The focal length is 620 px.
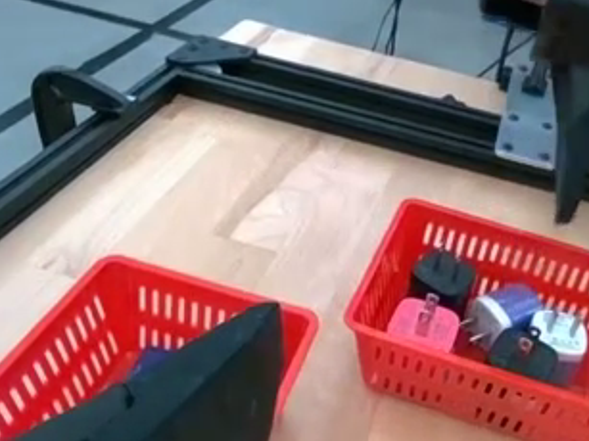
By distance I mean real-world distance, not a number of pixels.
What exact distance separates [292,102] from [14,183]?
0.217 meters

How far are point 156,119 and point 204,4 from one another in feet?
8.044

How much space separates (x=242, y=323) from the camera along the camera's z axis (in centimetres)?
9.9

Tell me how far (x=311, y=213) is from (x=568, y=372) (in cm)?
20.8

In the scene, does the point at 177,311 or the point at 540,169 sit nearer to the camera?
the point at 177,311

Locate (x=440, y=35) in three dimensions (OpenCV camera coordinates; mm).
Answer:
(648, -823, 2685)

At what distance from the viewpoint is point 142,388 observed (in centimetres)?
7.8

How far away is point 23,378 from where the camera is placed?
28.7 centimetres

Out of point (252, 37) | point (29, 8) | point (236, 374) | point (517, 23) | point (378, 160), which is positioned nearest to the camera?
point (236, 374)

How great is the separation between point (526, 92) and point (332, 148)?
198mm

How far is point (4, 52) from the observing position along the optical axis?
241.5cm

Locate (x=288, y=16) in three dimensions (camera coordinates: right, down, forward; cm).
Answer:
(-1.6, -90.3, 278.1)

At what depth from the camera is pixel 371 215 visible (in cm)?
44.9

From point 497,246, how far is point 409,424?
0.390 ft

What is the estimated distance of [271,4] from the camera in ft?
9.395

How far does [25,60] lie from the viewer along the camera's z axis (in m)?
2.387

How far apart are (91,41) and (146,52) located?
0.726 feet

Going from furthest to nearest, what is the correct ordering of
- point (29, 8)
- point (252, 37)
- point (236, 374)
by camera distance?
point (29, 8)
point (252, 37)
point (236, 374)

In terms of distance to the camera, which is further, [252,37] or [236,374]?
[252,37]

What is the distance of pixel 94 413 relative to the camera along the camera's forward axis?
2.84 inches

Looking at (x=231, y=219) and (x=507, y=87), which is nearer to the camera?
(x=231, y=219)

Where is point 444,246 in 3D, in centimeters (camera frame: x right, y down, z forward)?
(9.2, 1.6, 37.4)

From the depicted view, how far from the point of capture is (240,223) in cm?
43.9
